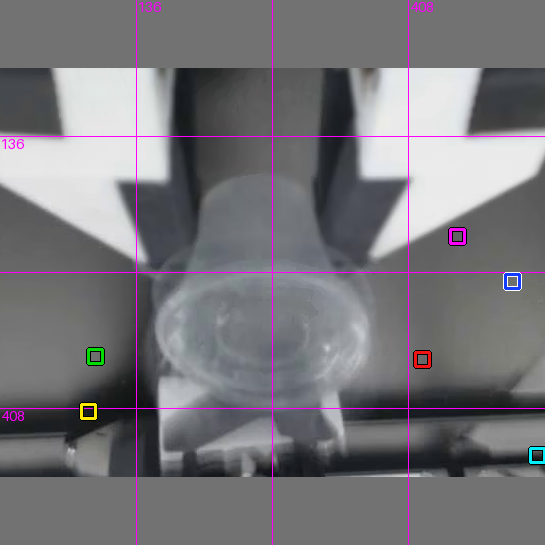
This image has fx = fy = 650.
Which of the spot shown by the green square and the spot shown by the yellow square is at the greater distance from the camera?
The spot shown by the yellow square is the farther one.
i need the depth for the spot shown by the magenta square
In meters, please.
0.336 m, roughly.
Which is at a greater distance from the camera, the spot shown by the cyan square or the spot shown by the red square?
My answer is the spot shown by the cyan square.
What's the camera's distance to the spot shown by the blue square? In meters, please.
Roughly 0.376 m.
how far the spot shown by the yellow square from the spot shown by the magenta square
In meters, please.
Just about 0.292 m.
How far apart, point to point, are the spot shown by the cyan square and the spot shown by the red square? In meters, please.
I get 0.277 m.
